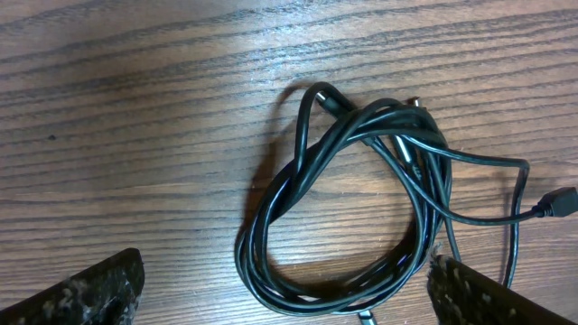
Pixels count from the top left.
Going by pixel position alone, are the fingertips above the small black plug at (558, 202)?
No.
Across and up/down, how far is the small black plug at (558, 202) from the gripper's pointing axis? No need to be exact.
17 cm to the right / 3 cm down.
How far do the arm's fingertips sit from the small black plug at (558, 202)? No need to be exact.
Approximately 20 cm.
